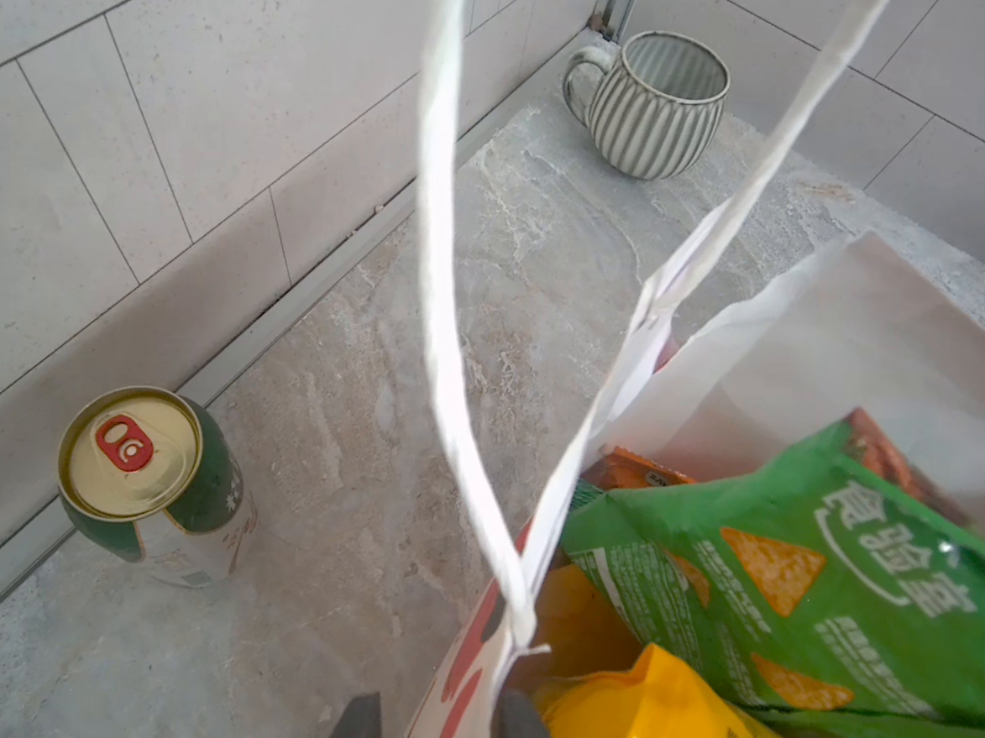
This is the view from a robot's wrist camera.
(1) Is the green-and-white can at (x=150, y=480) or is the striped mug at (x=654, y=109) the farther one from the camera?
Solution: The striped mug
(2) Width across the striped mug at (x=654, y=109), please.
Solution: 133 mm
